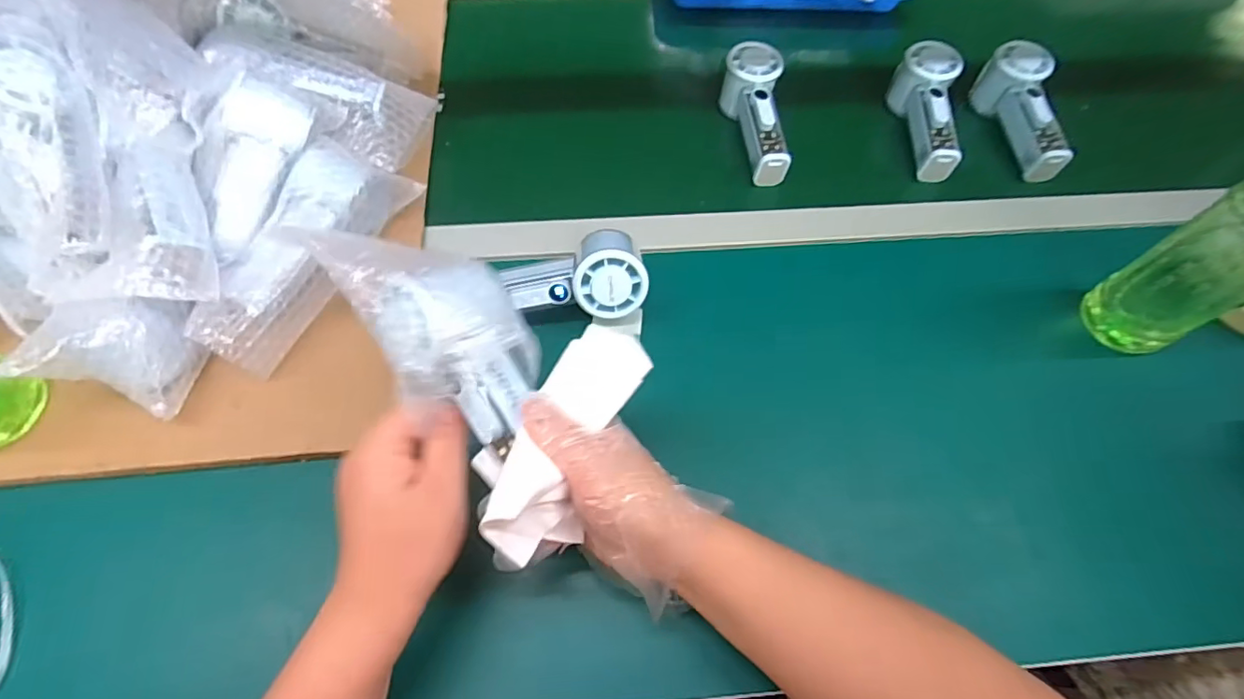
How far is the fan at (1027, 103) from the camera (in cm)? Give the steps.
Endpoints: (993, 53), (1069, 162)
True span: about 14.2 cm
Span in the image = sqrt((1069 - 993)^2 + (162 - 53)^2) = 133 px
Focal length: about 560 px
Depth = focal length * true span / span in the image = 560 * 14.2 / 133 = 59.8 cm
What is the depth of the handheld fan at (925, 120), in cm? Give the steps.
Endpoints: (927, 40), (925, 183)
True span: about 15.0 cm
Span in the image = sqrt((927 - 925)^2 + (183 - 40)^2) = 143 px
Depth = focal length * true span / span in the image = 560 * 15.0 / 143 = 58.7 cm
